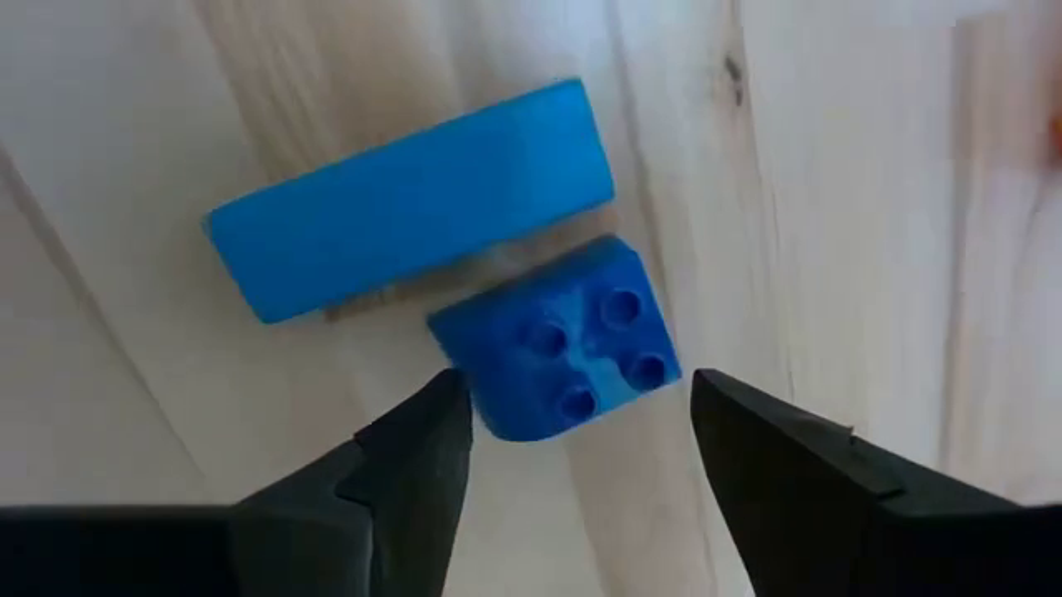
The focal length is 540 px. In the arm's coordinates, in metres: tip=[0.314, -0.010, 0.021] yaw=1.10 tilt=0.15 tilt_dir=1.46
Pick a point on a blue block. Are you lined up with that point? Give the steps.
Blue block: pixel (477, 181)
Where the gripper would land: (590, 390)
Gap right in the image ≈ -0.021 m
Gap up in the image ≈ 0.041 m
Image right, in the arm's axes = (cos(yaw), sin(yaw)) = (cos(1.10), sin(1.10)) = (0.454, 0.891)
Image up, in the arm's axes = (-sin(yaw), cos(yaw)) = (-0.891, 0.454)
Move = gap right × image right + gap up × image up = -0.021 × (0.454, 0.891) + 0.041 × (-0.891, 0.454) = (-0.046, 0.000) m
Target = tip + move = (0.314, -0.010) + (-0.046, 0.000) = (0.268, -0.010) m
Distance to move = √((-0.046)² + 0.000²) = 0.046 m
Lined up (within 0.02 m)? 0.046 ≥ 0.02, so no
